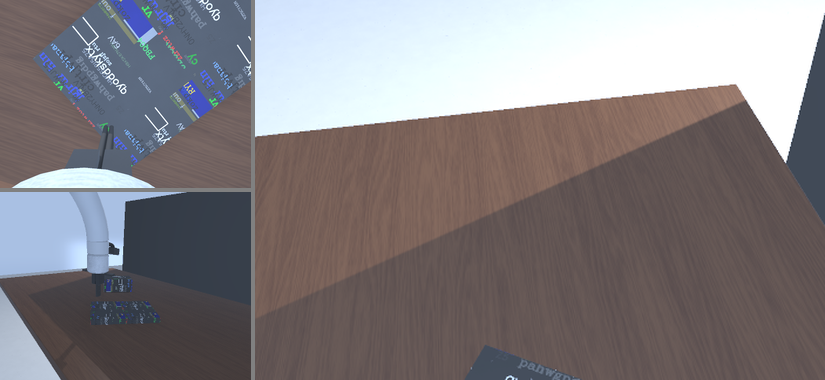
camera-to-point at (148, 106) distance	20.5 centimeters
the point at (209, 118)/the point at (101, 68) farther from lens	the point at (209, 118)
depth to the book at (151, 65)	19.7 centimeters
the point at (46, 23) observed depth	20.7 centimeters
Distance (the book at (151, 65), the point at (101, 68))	5.3 centimeters
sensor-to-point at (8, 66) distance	21.6 centimeters
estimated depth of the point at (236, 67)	19.7 centimeters
